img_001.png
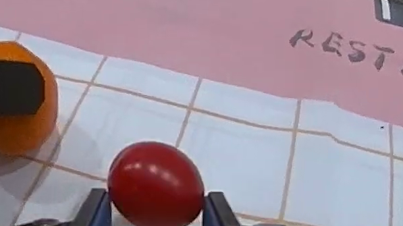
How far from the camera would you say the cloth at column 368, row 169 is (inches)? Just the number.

8.1

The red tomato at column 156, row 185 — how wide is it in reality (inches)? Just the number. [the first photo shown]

1.1

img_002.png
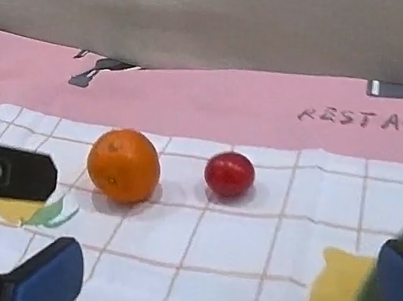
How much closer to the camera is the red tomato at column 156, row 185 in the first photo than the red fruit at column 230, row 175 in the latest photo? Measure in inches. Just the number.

7.6

